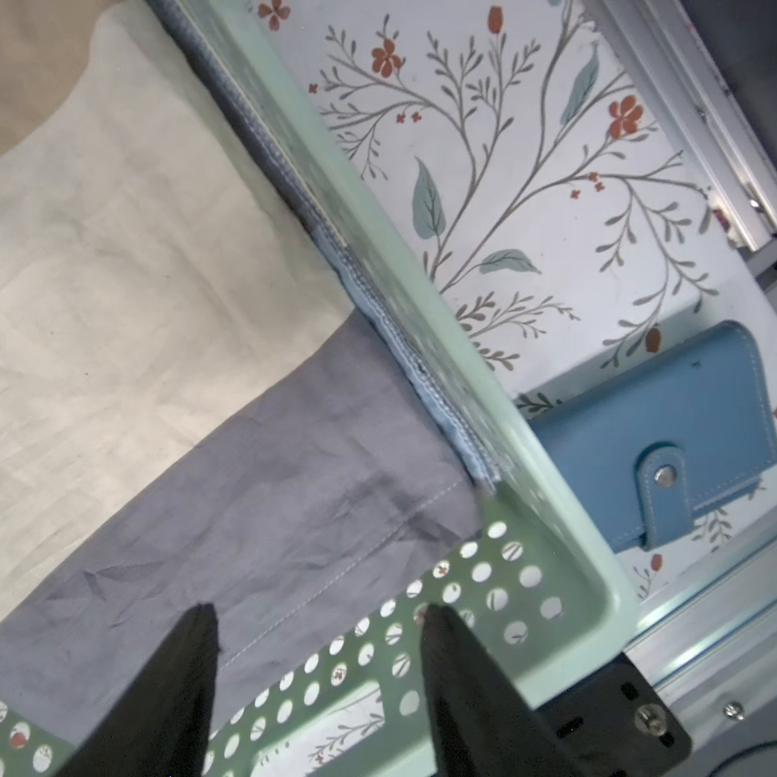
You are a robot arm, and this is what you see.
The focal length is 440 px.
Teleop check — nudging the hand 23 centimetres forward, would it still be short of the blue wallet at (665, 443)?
no
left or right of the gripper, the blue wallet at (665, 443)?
right
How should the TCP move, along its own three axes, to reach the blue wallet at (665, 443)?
right 15.1 centimetres; down 2.3 centimetres; forward 10.3 centimetres
